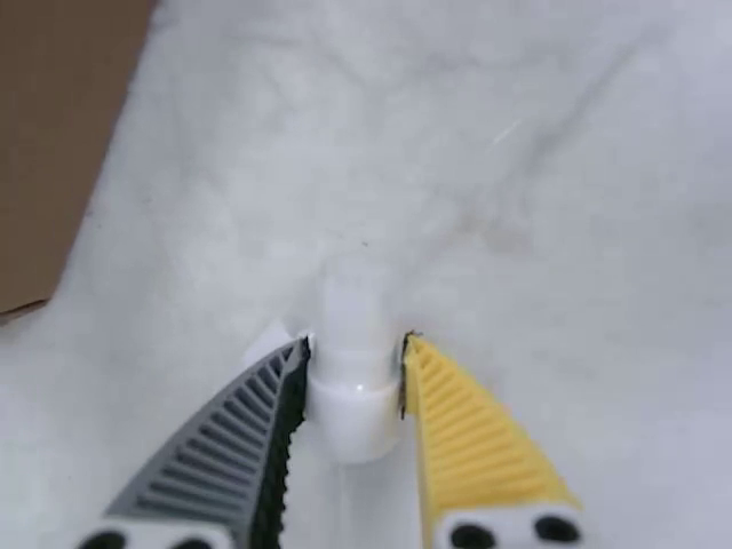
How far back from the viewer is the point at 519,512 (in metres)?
0.078

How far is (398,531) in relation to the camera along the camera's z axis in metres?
0.160

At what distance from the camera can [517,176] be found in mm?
134

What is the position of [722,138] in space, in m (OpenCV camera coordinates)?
(0.085, -0.033, 0.123)

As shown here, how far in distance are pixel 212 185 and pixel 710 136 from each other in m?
0.131

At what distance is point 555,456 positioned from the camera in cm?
14.6

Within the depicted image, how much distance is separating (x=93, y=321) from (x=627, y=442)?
165 millimetres

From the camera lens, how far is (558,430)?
0.475ft

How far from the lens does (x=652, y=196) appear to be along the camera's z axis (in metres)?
0.129

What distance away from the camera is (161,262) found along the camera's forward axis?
0.159 meters

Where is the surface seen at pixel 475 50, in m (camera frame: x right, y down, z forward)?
(0.027, -0.057, 0.130)

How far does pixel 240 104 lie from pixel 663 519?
16.5 centimetres

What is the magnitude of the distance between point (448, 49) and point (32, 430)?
0.185 meters

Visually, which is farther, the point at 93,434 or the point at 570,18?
the point at 93,434

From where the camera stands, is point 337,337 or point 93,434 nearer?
point 337,337

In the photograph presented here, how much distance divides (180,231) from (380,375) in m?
0.077

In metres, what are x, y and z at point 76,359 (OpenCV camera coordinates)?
(-0.097, 0.027, 0.172)

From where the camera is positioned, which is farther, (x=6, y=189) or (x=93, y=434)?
(x=93, y=434)

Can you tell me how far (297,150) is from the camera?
0.144 m

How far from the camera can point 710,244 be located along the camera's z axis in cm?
12.9

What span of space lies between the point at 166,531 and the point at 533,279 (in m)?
0.104
